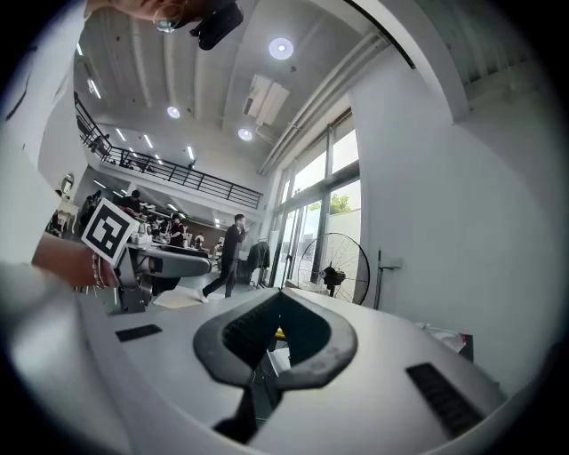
Pixel (286, 217) is how far from pixel (228, 139) in feet?
16.0
How far is pixel (228, 139) from where the picture was taken in feet?
18.3
How far do you reckon pixel (180, 193) is from pixel (234, 200) in feet?
7.5
depth of pixel (345, 165)
Answer in feet.
7.8
